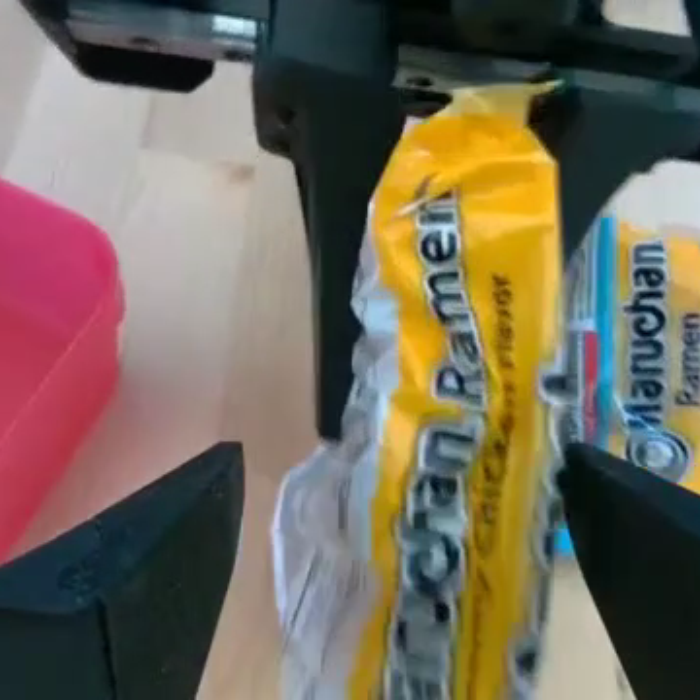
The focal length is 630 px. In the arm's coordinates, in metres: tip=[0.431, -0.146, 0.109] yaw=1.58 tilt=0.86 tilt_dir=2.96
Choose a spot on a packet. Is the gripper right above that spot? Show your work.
Packet: pixel (463, 350)
Spot straight below the gripper: (400, 466)
Gap right in the picture ≈ 0.004 m
Gap up in the picture ≈ 0.011 m
Picture right, in the arm's axes = (cos(yaw), sin(yaw)) = (cos(1.58), sin(1.58)) = (-0.009, 1.000)
Picture up, in the arm's axes = (-sin(yaw), cos(yaw)) = (-1.000, -0.009)
Move = gap right × picture right + gap up × picture up = 0.004 × (-0.009, 1.000) + 0.011 × (-1.000, -0.009) = (-0.011, 0.004) m
Target = tip + move = (0.431, -0.146) + (-0.011, 0.004) = (0.420, -0.142) m
Length of the move = √((-0.011)² + 0.004²) = 0.012 m
Lined up (within 0.02 m)? 0.012 < 0.02, so yes
